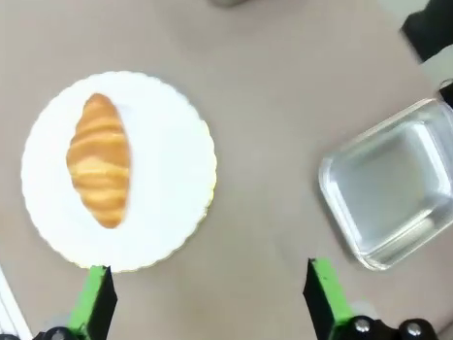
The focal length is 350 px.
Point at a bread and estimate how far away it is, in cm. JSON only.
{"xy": [97, 156], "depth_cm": 34.4}
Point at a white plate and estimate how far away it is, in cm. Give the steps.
Pixel: (170, 142)
Edge pixels: (54, 249), (181, 94)
Span in the image = √((181 − 54)² + (249 − 94)²) = 200 px
Actual span ≈ 22.4 cm
Depth = focal length × actual span ÷ span in the image = 350 × 22.4 ÷ 200 = 39.2 cm
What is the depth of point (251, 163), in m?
0.377
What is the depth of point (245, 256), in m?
0.366
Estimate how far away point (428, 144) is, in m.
0.357
